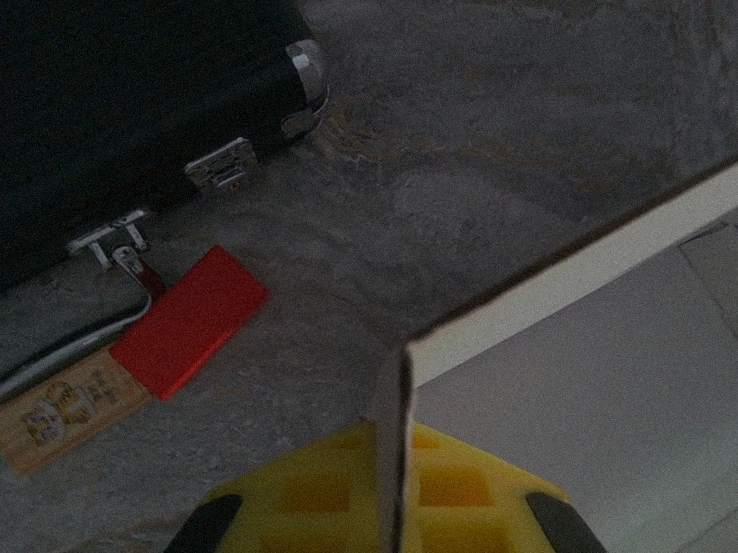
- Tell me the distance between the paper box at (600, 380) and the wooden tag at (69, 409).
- They're about 24.7 cm apart.
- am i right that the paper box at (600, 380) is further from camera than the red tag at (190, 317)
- Yes.
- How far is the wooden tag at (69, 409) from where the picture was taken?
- Somewhere near 18.5 cm.
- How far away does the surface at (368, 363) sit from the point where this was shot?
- The depth is 22.0 cm.
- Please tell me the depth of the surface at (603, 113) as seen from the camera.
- Approximately 24.8 cm.
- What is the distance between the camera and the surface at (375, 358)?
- Roughly 22.0 cm from the viewpoint.
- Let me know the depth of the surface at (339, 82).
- It's about 22.6 cm away.
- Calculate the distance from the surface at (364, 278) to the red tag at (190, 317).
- The distance is about 8.2 cm.
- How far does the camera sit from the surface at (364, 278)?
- Approximately 22.2 cm.
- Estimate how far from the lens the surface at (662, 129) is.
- That's 25.3 cm.
